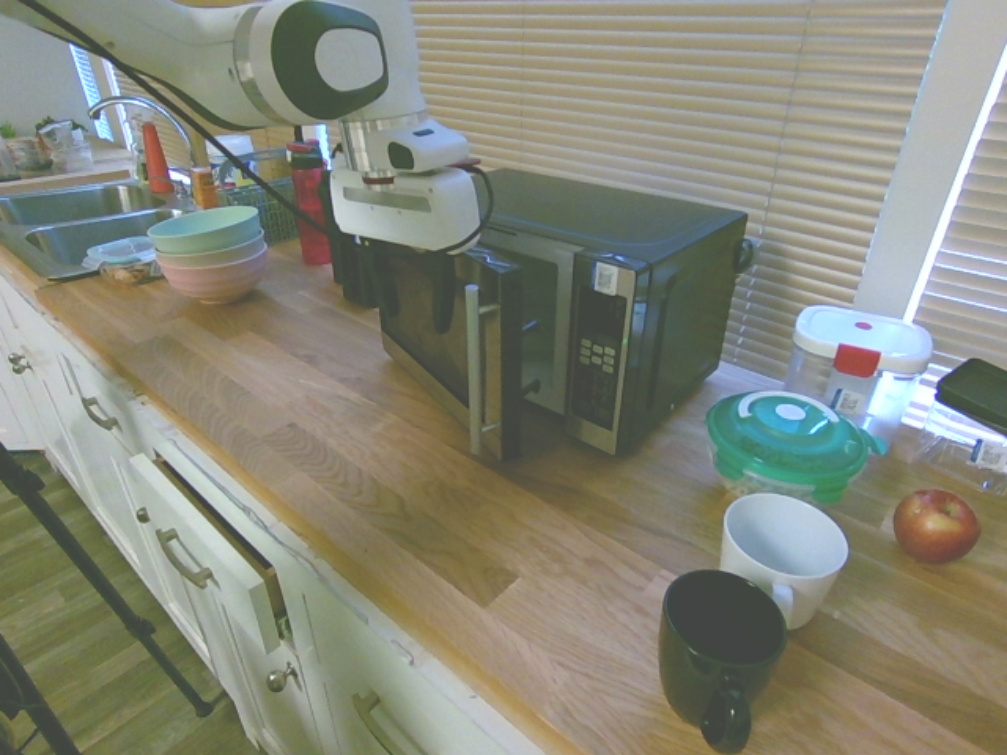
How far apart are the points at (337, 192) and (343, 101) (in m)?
0.19
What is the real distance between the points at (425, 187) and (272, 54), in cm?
16.6
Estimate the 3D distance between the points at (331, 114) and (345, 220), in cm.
19.6
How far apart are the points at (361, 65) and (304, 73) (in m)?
0.05
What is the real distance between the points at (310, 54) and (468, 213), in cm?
18.6
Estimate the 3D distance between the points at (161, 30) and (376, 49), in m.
0.17
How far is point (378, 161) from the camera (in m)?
0.58
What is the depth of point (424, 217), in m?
0.61
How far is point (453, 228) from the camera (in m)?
0.58
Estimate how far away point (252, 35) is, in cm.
47.9
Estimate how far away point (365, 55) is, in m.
0.51
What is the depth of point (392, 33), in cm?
54.5
